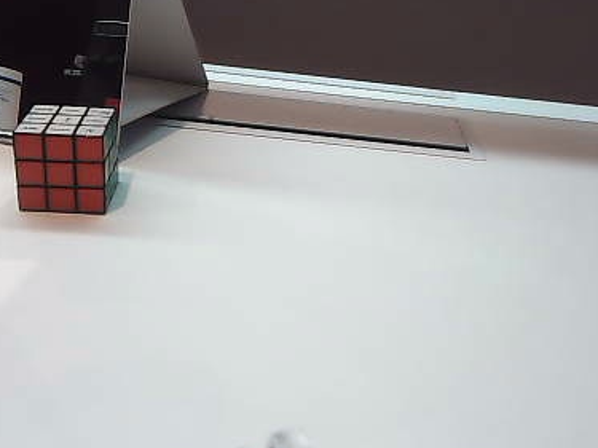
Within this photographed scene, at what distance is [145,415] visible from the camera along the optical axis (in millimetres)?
347

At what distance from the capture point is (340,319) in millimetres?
426

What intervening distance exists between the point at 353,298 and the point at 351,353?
54mm

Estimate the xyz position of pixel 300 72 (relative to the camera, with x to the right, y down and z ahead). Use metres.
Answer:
(0.002, -0.167, 0.792)

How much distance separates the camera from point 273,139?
66.9 centimetres

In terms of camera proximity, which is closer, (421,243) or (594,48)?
(421,243)

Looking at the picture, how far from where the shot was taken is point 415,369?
39.4 cm

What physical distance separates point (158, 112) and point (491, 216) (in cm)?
33.3

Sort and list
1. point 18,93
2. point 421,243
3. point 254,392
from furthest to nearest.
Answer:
point 18,93 → point 421,243 → point 254,392

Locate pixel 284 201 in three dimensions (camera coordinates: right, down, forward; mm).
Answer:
(-11, -17, 556)

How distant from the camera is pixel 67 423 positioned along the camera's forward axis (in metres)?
0.34

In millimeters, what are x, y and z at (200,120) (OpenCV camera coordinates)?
(-94, -99, 693)

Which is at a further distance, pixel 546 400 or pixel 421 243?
pixel 421 243

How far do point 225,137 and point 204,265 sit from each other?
222 millimetres

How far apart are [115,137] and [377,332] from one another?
251mm

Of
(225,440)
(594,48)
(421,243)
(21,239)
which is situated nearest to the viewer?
(225,440)

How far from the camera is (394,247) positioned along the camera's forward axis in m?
0.51

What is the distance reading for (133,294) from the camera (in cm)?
43.1

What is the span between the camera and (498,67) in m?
0.78

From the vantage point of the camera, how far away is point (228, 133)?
2.214 ft

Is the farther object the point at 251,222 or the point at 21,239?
the point at 251,222

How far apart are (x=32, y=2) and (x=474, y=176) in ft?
1.30

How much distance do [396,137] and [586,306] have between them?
0.955ft
